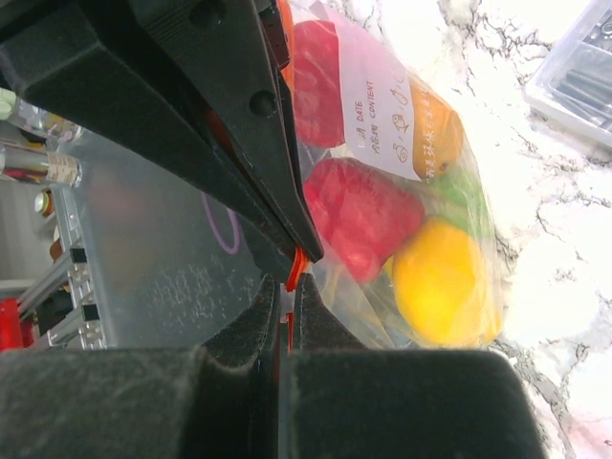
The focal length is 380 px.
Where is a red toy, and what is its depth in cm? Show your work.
Position in the image: (364, 215)
Edge pixels: (313, 173), (397, 248)
Size in pixels = √((397 - 313)² + (248 - 173)²) = 113 px
Real size ≈ 7.8 cm
Distance from the camera = focal length × real size / size in pixels = 380 × 7.8 / 113 = 26.2 cm
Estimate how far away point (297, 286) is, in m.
0.124
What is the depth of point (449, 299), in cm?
24.6
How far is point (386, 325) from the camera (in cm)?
26.1
